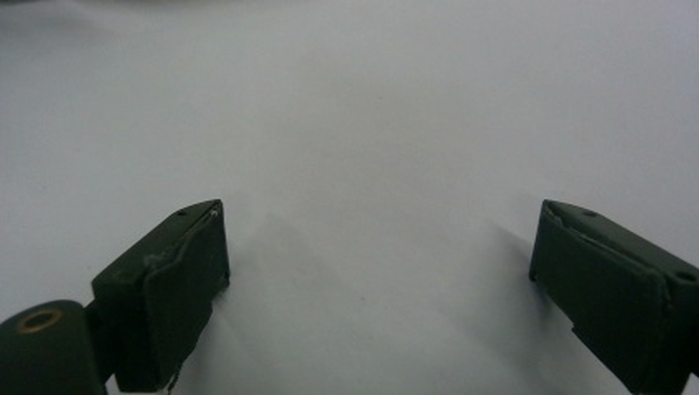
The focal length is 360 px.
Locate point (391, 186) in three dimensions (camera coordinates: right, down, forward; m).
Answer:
(0.012, -0.003, 0.102)

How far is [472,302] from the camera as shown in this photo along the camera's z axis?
10.0 cm

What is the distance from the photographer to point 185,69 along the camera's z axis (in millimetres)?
141

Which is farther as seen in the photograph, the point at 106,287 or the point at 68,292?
the point at 68,292

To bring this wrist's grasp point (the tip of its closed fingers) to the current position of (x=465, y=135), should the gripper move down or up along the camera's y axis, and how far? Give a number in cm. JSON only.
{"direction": "up", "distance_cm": 2.8}

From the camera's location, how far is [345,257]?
106mm

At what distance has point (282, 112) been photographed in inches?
5.06

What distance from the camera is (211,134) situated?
0.126 meters

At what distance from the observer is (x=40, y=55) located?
0.475 ft

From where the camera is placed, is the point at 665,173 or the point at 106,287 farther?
the point at 665,173

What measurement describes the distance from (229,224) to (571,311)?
0.085 m

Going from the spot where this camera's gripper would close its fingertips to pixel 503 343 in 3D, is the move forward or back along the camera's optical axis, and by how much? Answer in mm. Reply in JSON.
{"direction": "back", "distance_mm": 21}

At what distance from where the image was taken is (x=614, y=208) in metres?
0.110

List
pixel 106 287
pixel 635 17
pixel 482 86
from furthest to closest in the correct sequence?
1. pixel 635 17
2. pixel 482 86
3. pixel 106 287

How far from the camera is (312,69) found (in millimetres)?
140

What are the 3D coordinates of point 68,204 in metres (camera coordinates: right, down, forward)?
(-0.090, 0.003, 0.113)

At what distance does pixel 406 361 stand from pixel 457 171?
56mm

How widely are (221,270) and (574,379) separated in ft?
0.283

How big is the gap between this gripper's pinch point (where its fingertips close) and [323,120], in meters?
0.036

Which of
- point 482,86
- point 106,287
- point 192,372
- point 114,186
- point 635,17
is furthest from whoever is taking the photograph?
point 635,17

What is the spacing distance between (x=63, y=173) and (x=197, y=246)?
8.1 cm

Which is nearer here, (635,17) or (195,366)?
(195,366)

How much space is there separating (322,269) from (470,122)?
75mm

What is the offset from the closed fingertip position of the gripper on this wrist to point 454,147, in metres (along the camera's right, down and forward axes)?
(0.028, -0.024, 0.012)

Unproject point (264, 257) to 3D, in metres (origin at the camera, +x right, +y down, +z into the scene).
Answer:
(-0.025, 0.018, 0.106)

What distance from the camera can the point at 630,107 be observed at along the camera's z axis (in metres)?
0.134

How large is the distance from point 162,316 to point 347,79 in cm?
10.6
